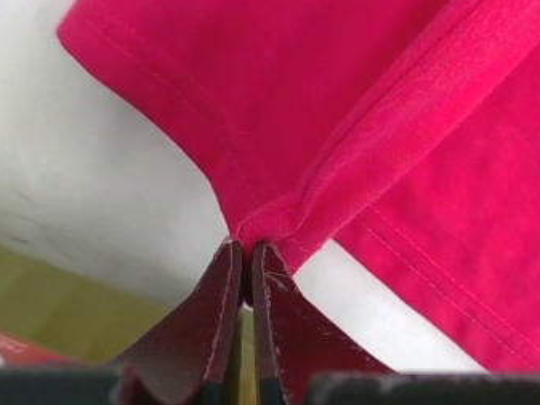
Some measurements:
Operator: how much farther is pixel (154, 138) compared to the shirt at (494, 34)
No need to be exact. Use a full sentence.
Robot: Seen from the camera, pixel (154, 138) lies further off than the shirt at (494, 34) by about 48 millimeters.
